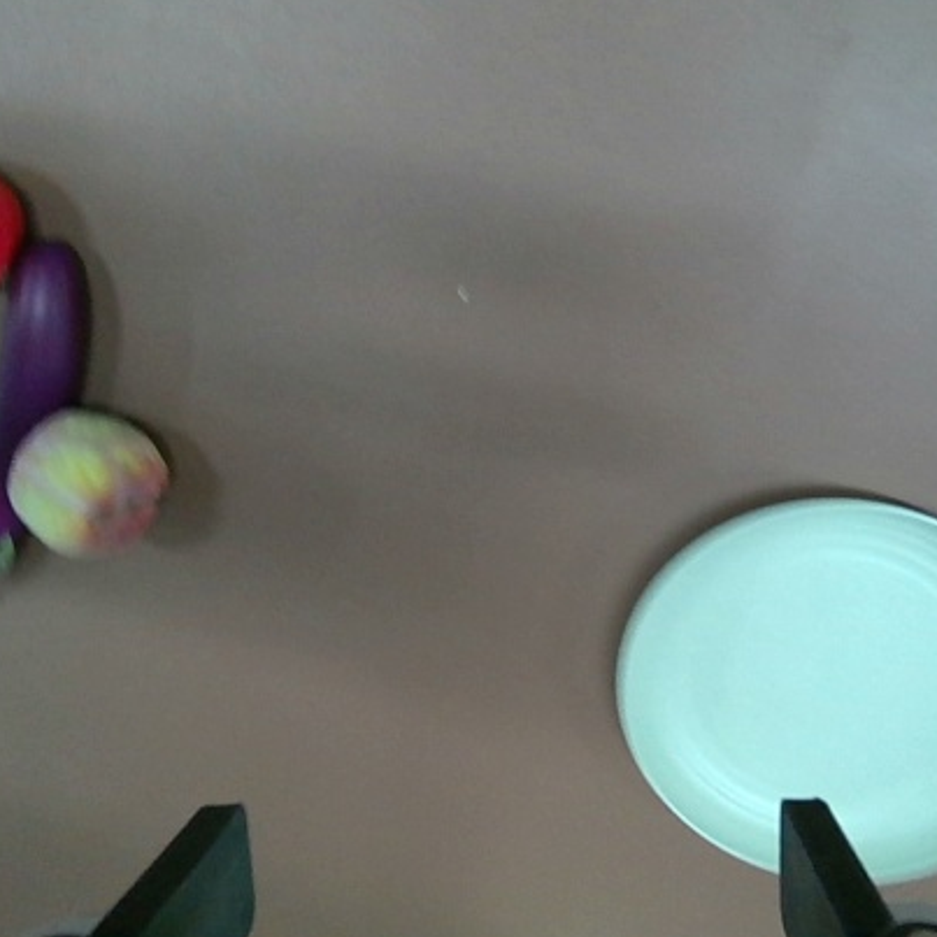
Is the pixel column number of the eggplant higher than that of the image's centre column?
no
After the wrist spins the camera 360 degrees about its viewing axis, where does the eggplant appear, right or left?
left
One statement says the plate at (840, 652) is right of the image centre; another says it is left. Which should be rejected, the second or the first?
the second
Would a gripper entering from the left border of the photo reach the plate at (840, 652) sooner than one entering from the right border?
no
